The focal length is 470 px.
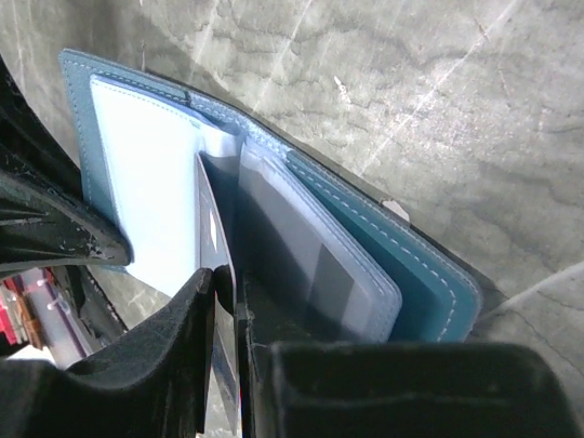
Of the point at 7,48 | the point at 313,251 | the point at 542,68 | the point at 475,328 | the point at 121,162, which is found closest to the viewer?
the point at 542,68

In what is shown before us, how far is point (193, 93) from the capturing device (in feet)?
0.479

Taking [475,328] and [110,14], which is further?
[110,14]

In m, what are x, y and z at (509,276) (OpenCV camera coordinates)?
(0.040, 0.011, 0.091)

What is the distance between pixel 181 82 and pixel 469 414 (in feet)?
0.479

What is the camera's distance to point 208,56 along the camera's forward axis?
139mm

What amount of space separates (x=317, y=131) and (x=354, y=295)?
40 mm

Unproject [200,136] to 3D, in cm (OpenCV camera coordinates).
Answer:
(-2.8, -2.5, 14.1)

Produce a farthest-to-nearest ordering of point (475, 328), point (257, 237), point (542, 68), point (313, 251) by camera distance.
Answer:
point (257, 237), point (313, 251), point (475, 328), point (542, 68)

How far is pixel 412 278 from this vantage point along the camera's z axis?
0.103 m

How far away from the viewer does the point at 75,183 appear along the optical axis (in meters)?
0.197

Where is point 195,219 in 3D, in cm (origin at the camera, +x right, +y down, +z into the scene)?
(-3.4, 0.0, 16.3)

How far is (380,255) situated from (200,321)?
4.3 centimetres

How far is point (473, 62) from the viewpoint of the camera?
3.25 inches

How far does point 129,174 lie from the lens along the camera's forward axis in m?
0.172

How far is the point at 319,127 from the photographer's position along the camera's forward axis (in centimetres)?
11.5

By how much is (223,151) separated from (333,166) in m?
0.039

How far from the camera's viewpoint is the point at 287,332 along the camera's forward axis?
9.1cm

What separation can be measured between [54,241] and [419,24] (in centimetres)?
17.7

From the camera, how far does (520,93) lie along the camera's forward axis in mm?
79

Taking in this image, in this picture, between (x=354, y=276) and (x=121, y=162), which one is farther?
(x=121, y=162)

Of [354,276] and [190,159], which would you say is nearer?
[354,276]

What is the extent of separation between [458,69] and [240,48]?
2.49 inches
